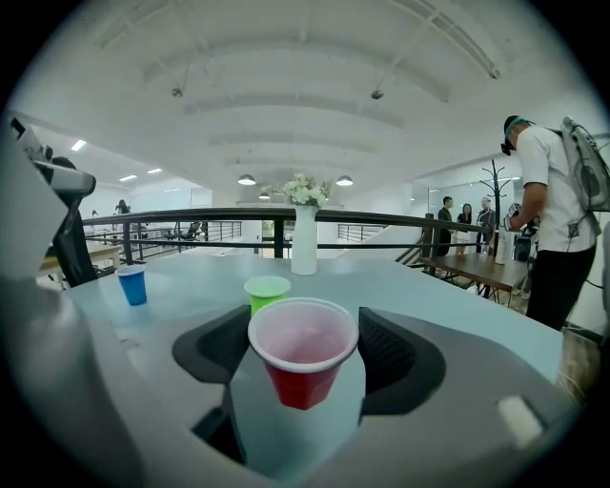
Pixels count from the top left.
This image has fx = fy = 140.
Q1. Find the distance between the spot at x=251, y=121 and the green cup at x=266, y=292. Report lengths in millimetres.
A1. 4700mm

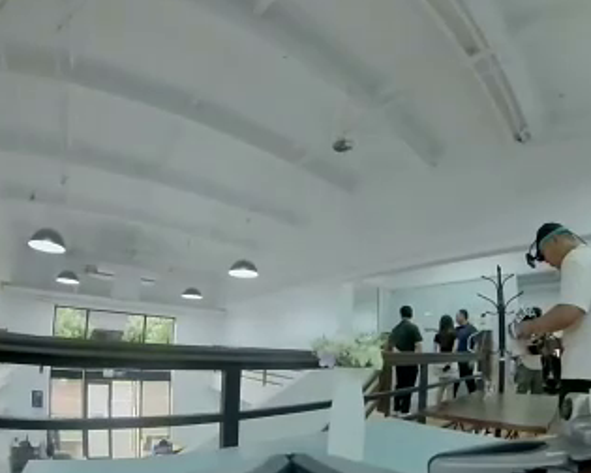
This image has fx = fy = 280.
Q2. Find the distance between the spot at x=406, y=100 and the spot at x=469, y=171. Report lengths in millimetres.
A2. 1314mm

